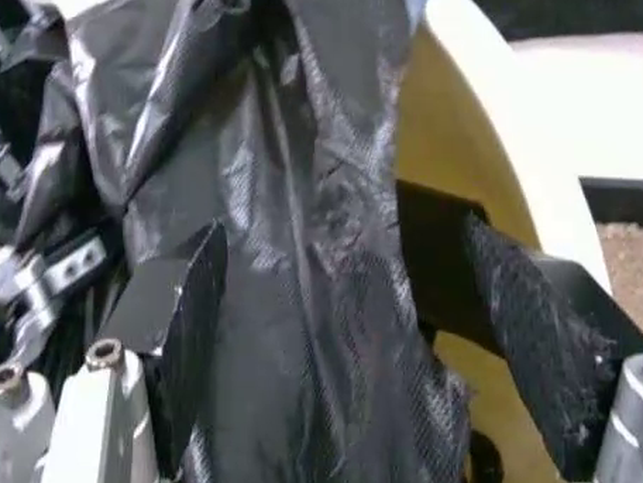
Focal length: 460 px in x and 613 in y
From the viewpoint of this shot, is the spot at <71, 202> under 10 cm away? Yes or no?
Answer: no
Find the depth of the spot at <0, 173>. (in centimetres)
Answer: ~103.9 cm
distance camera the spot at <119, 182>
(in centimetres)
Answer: ~15.7 cm
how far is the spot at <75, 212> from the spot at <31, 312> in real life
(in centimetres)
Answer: ~4.3 cm
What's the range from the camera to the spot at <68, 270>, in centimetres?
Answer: ~21.2 cm
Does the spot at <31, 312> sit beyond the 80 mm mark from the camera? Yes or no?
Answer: yes
